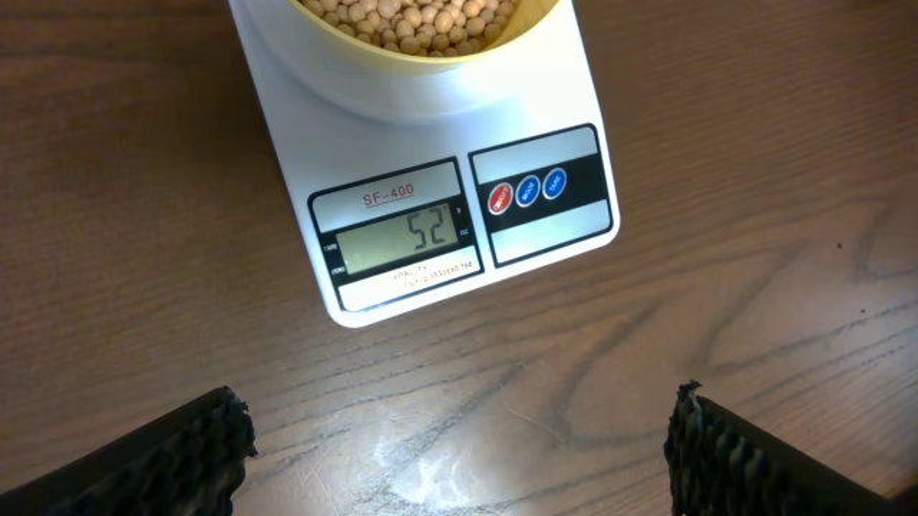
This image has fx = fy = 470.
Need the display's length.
0.052 m
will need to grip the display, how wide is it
0.018 m
